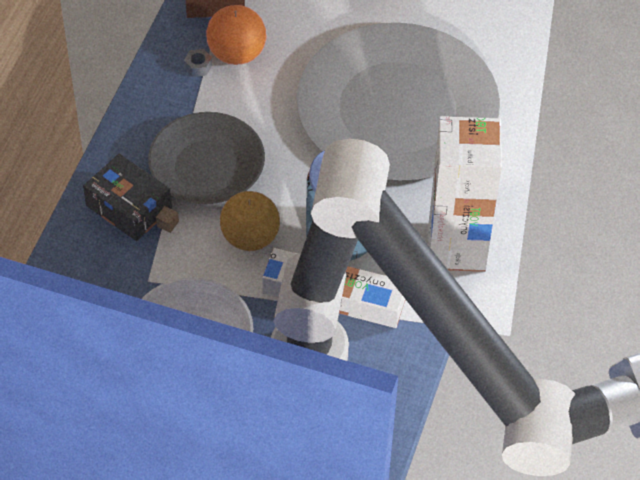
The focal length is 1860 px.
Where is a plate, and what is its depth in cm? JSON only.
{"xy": [207, 157], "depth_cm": 237.1}
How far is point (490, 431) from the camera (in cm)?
297.7
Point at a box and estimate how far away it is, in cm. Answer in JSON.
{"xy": [127, 196], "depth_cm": 228.4}
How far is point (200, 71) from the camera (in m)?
2.445
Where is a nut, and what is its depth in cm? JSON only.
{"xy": [199, 68], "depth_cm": 244.0}
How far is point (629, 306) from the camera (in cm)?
311.8
